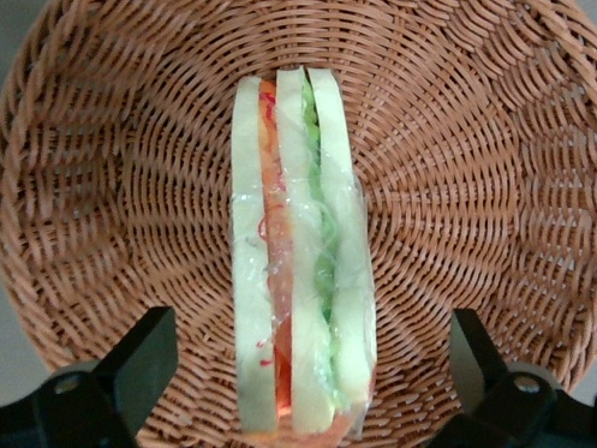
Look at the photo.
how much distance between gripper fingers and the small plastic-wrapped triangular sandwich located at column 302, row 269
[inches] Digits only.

0.7

